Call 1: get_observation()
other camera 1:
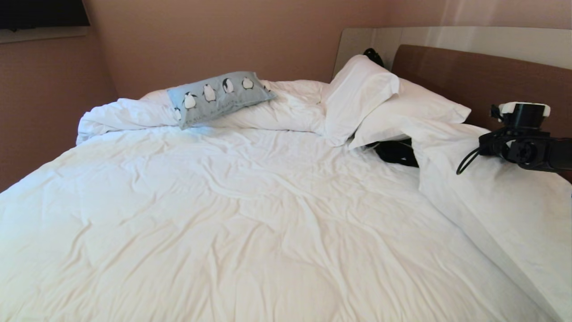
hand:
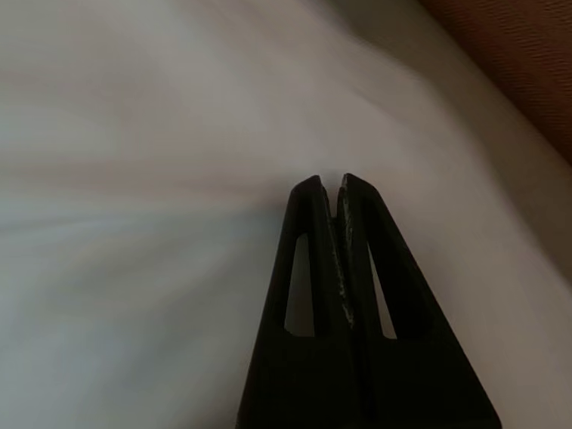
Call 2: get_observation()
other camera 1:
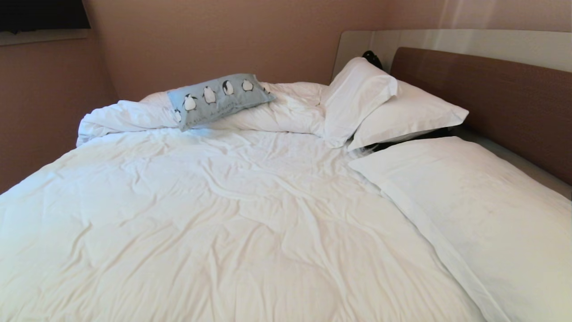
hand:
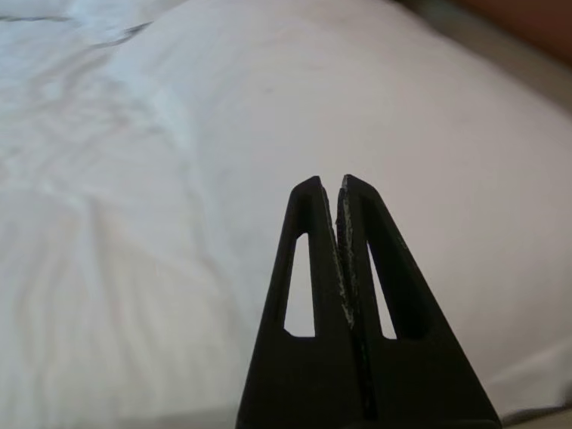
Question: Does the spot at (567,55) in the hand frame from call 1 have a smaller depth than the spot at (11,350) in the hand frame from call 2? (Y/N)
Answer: Y

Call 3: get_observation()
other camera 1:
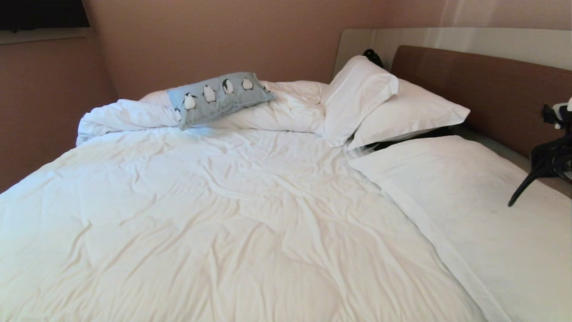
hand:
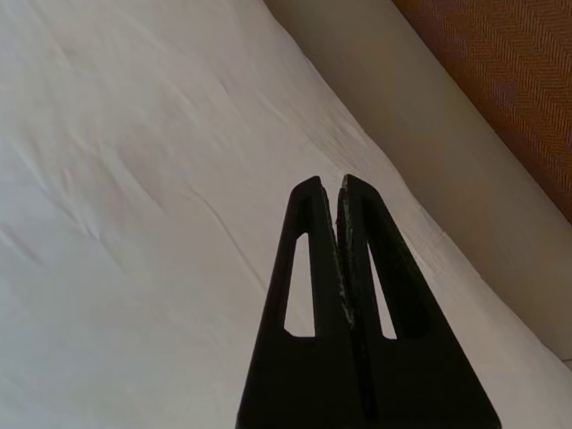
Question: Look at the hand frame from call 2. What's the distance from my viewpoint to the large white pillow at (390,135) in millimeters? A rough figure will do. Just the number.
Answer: 377

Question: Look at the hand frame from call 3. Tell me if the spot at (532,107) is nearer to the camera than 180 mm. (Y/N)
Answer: N

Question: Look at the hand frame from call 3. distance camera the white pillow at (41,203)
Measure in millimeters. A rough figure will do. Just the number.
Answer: 183

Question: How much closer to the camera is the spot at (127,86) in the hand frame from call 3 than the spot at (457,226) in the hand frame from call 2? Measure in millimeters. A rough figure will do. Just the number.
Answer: 109

